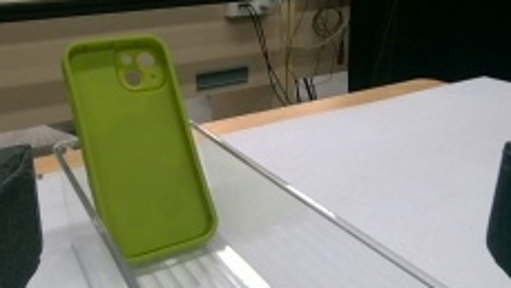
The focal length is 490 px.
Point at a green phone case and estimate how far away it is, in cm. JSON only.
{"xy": [139, 150], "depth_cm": 32.8}
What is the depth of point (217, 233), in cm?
34.1
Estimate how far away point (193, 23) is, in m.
1.587
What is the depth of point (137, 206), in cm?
31.6
